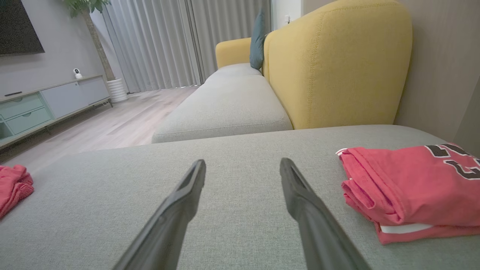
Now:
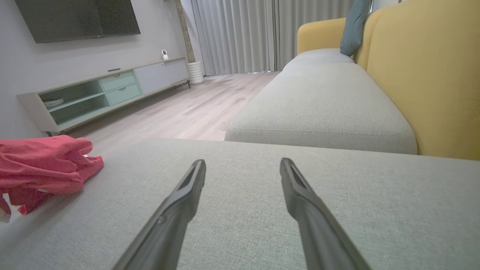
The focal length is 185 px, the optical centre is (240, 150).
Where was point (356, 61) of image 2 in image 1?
[263, 73]
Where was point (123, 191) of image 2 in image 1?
[55, 192]
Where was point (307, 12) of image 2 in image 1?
[222, 31]
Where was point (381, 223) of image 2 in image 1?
[242, 164]
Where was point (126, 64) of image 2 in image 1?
[29, 86]
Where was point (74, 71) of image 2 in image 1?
out of view
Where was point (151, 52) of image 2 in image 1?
[60, 71]
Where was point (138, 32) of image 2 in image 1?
[41, 50]
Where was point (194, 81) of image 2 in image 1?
[116, 100]
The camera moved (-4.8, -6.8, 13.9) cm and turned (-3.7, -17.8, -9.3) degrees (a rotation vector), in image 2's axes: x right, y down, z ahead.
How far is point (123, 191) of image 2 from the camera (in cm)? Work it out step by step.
Same point in image 1: (55, 192)
Lens distortion: too large to triangulate
Depth ≈ 33.2 cm
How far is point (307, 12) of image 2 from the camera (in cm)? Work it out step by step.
Same point in image 1: (222, 31)
Lens distortion: small
With the camera's turn undone = (222, 31) rotated by (3.7, 17.8, 9.3) degrees = (303, 12)
Parallax in x = 303 - 307 = -4 px, too small to triangulate
Depth ≈ 293.0 cm
